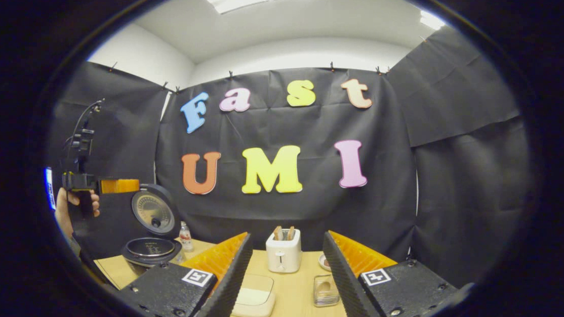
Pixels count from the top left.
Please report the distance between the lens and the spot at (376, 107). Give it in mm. 941
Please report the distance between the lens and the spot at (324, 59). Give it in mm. 1218
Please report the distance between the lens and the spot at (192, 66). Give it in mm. 1883
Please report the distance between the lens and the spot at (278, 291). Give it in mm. 366
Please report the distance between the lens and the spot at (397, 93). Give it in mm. 924
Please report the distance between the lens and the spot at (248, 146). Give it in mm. 1008
